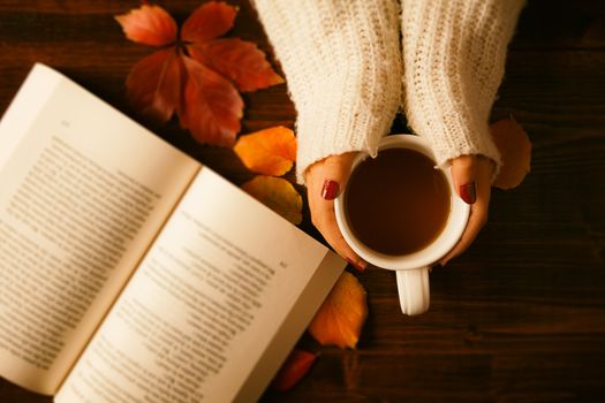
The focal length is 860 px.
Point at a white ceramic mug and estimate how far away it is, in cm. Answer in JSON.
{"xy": [422, 257], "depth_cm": 57.7}
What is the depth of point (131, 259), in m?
0.64
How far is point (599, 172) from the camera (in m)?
0.65
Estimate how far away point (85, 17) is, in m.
0.66
